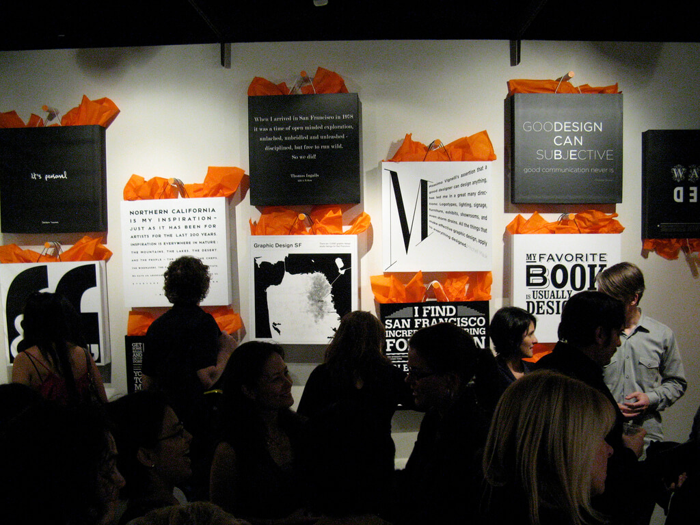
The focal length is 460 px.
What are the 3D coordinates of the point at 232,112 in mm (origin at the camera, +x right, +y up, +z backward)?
(-710, 909, -2773)

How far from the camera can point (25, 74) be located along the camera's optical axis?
284 centimetres

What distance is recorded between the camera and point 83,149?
2.77 metres

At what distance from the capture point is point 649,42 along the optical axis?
2727 millimetres

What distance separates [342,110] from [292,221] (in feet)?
2.34

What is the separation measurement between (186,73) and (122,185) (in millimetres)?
792

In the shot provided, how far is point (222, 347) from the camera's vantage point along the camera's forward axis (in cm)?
247

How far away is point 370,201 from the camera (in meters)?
2.76

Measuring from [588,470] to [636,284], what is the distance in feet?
4.77

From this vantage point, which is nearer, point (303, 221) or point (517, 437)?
point (517, 437)

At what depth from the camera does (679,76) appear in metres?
2.73

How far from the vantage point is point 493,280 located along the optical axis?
9.04 ft

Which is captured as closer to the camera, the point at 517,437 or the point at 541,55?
the point at 517,437

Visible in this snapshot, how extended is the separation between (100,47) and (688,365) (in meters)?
4.04

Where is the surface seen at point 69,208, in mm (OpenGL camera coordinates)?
(-1707, 331, -2785)

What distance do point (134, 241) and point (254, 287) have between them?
2.58 ft

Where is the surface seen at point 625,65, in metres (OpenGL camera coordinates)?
(1.64, 1.17, -2.73)

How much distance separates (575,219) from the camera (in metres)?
2.71

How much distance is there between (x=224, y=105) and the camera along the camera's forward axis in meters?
2.77

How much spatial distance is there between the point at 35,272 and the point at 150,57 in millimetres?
1479
